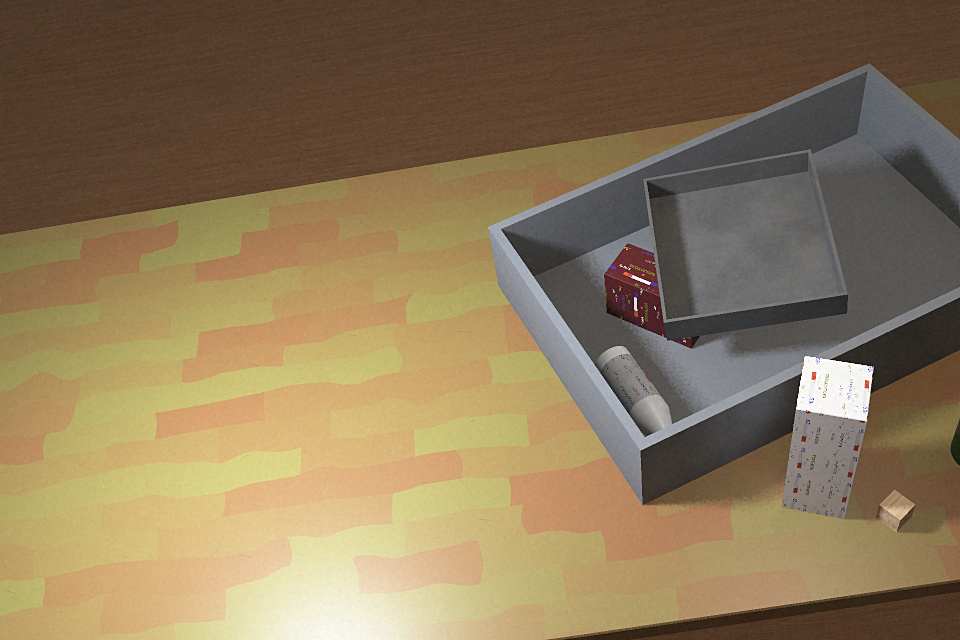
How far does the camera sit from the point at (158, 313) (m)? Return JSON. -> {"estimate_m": 1.65}
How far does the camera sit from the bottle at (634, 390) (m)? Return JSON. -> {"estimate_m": 1.39}
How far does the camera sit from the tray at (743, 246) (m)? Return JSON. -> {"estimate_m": 1.45}
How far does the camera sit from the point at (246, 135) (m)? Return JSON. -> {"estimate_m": 3.09}
